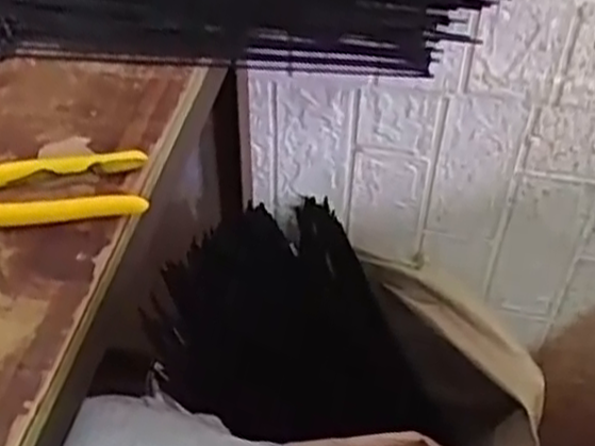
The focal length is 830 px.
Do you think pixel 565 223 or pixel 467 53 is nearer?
pixel 467 53

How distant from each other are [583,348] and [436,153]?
297mm

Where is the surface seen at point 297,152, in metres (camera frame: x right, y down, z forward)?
(0.000, -0.065, 0.776)

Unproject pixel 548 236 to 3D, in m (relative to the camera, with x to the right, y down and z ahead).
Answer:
(0.234, 0.013, 0.789)

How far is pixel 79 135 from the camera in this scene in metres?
0.530

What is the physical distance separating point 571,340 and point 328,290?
26.2cm

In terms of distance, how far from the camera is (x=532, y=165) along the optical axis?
73.7 centimetres

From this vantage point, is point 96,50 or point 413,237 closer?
point 96,50

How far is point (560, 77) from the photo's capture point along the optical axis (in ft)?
2.187

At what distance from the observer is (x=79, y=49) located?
0.579 meters

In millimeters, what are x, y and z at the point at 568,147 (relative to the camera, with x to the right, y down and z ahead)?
(229, -63, 719)

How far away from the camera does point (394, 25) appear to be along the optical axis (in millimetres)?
583

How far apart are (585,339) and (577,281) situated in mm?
82

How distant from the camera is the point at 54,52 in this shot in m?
0.577

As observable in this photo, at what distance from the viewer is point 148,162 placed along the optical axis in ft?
1.672

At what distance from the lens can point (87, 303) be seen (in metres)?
0.430

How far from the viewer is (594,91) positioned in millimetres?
675

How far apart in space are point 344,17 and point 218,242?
0.881 ft

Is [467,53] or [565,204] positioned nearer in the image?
[467,53]

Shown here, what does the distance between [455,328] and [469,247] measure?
0.082 m

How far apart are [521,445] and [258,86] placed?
400 mm

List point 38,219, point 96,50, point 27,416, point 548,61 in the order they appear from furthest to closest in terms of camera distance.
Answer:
point 548,61, point 96,50, point 38,219, point 27,416

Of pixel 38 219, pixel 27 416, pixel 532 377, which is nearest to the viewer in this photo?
pixel 27 416
